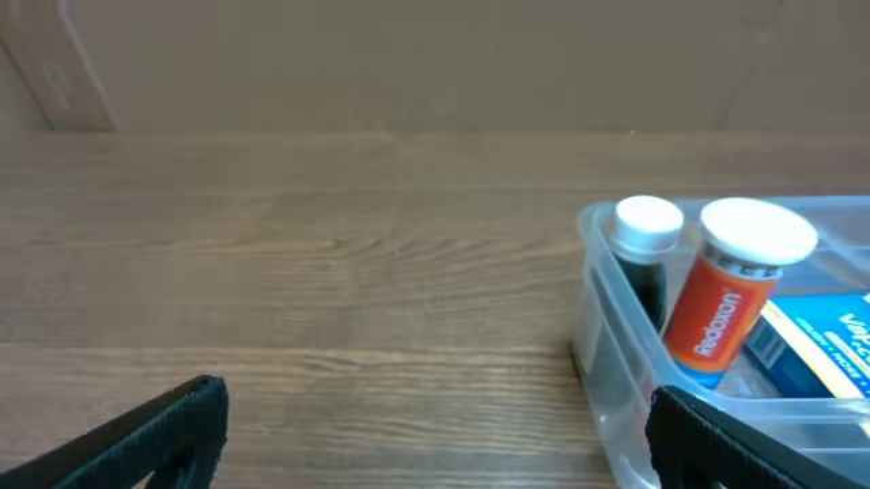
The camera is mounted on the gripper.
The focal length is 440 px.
**Figure out whether the dark tube at <646, 265> lies left or right of the hand.**
Pretty sure it's right.

**What's the sideways correction so the jaws line up with the orange tube at <736, 311>, in inches?**
Estimate: 4.4 in to the right.

**Distance from the jaw tips to the dark tube at <646, 265> along the approach axis, in inches?**
About 4.2 in, forward only.

